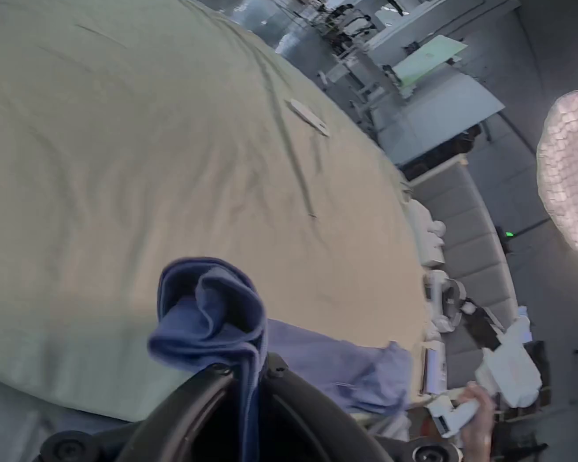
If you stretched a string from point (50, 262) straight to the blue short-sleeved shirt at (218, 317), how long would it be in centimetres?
22.3 cm

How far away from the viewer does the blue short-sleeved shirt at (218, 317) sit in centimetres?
9.5 cm

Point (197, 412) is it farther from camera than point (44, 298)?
nope

